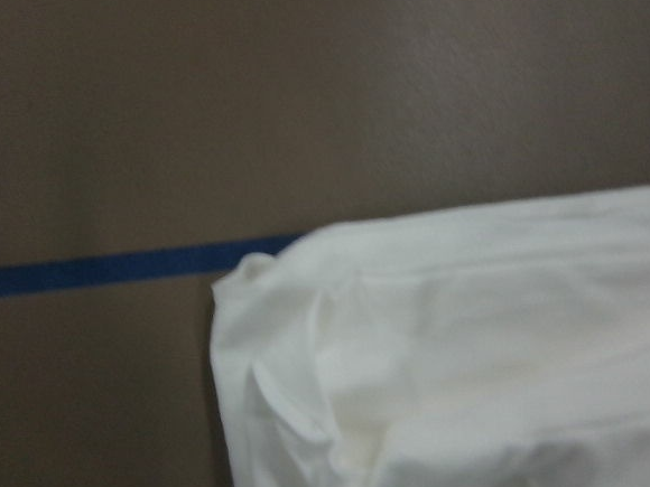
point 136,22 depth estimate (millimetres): 216
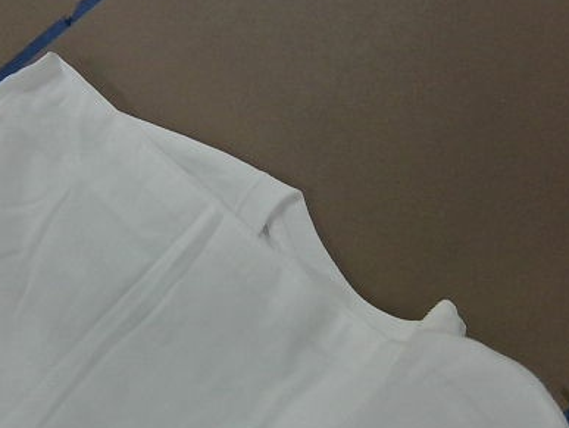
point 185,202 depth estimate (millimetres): 425
